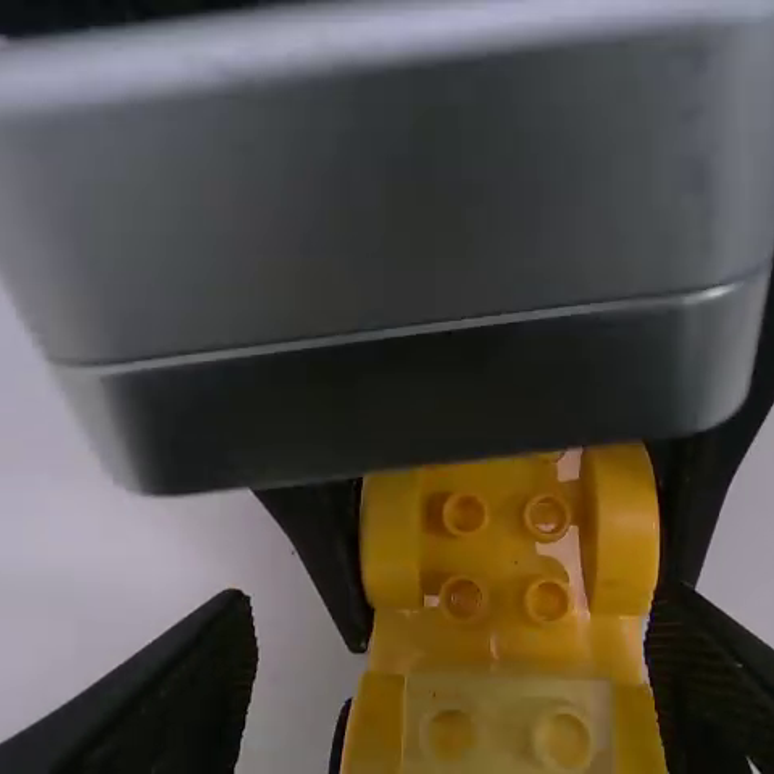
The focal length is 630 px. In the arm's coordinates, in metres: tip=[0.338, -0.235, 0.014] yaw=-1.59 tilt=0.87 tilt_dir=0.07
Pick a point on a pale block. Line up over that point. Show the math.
Pale block: at (508, 726)
Going straight down, the gripper lands at: (465, 629)
Gap right in the image ≈ 0.007 m
Gap up in the image ≈ -0.015 m
Image right, in the arm's axes = (cos(yaw), sin(yaw)) = (cos(-1.59), sin(-1.59)) = (-0.019, -1.000)
Image up, in the arm's axes = (-sin(yaw), cos(yaw)) = (1.000, -0.019)
Move = gap right * image right + gap up * image up = 0.007 * (-0.019, -1.000) + (-0.015) * (1.000, -0.019) = (-0.015, -0.007) m
Goal = tip + move = (0.338, -0.235) + (-0.015, -0.007) = (0.323, -0.242) m
Distance to move = sqrt((-0.015)^2 + (-0.007)^2) = 0.017 m
Lined up before the move (within 0.02 m)? 0.017 < 0.02, so yes
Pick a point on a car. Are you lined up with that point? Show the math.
Car: at (502, 639)
Going straight down, the gripper lands at: (465, 629)
Gap right in the image ≈ 0.007 m
Gap up in the image ≈ -0.002 m
Image right, in the arm's axes = (cos(yaw), sin(yaw)) = (cos(-1.59), sin(-1.59)) = (-0.019, -1.000)
Image up, in the arm's axes = (-sin(yaw), cos(yaw)) = (1.000, -0.019)
Move = gap right * image right + gap up * image up = 0.007 * (-0.019, -1.000) + (-0.002) * (1.000, -0.019) = (-0.002, -0.007) m
Goal = tip + move = (0.338, -0.235) + (-0.002, -0.007) = (0.336, -0.242) m
Distance to move = sqrt((-0.002)^2 + (-0.007)^2) = 0.007 m
Lined up (within 0.02 m)? 0.007 < 0.02, so yes
